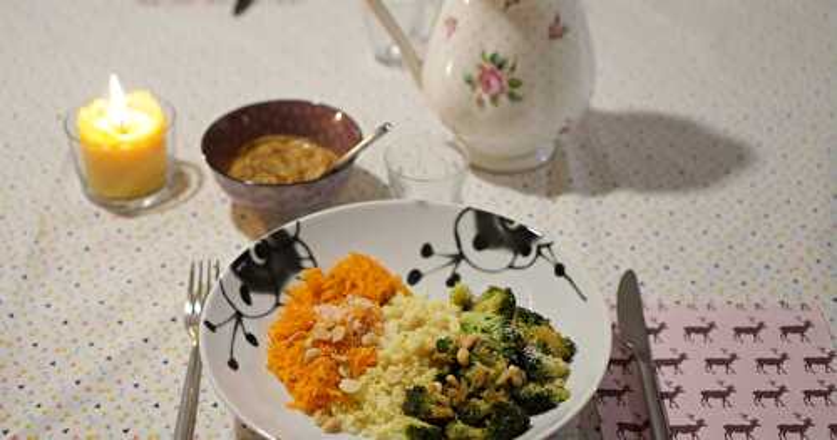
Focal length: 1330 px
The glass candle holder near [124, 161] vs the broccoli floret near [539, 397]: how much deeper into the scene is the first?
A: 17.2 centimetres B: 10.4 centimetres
A
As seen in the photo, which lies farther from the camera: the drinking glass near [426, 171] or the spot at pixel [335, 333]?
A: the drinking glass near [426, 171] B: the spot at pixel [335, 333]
A
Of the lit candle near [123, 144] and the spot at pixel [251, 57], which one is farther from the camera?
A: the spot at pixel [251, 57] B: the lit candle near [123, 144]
A
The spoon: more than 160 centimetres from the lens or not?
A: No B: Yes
A
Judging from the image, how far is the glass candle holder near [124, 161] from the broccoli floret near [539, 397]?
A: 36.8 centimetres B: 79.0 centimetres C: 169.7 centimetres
A
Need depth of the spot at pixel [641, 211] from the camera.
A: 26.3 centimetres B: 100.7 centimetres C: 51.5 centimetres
B
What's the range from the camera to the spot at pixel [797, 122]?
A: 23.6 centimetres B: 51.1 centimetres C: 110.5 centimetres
C
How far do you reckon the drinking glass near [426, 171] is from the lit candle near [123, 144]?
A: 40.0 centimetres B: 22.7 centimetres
B
